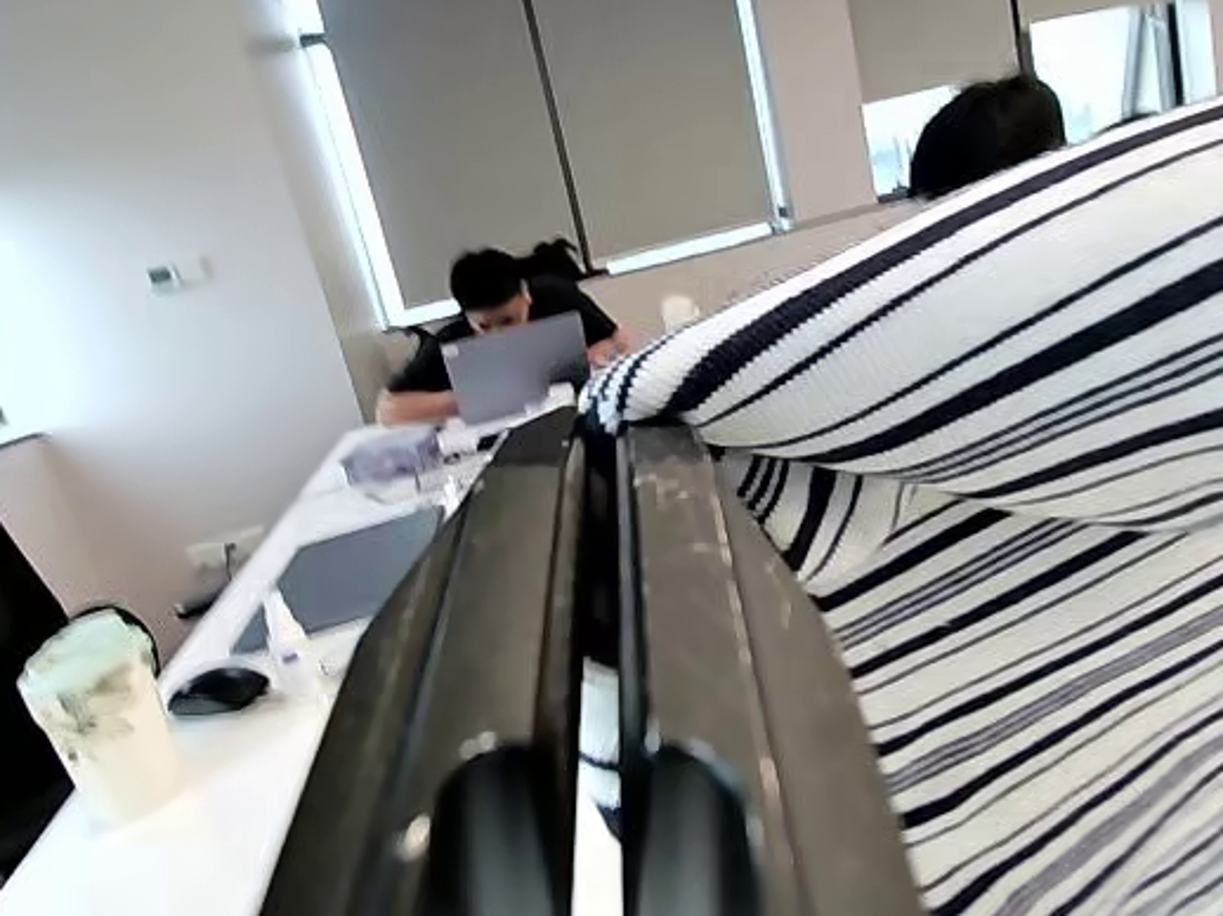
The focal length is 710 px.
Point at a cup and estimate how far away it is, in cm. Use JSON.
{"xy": [90, 695], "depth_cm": 58.2}
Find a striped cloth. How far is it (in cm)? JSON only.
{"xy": [1047, 435], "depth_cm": 10.4}
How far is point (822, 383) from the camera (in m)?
0.095
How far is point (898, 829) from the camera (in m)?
0.049
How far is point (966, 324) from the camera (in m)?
0.097
